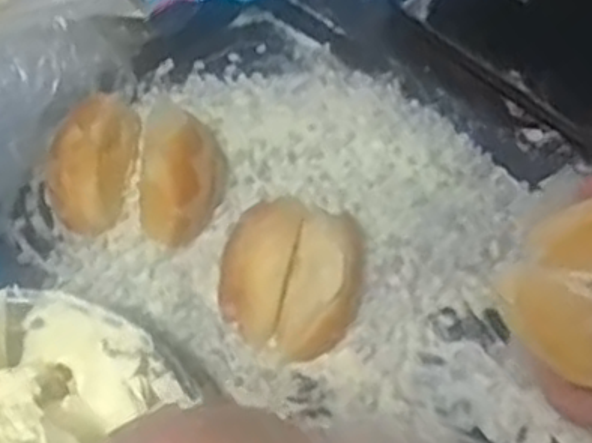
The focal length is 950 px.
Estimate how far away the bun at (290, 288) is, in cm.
71.5
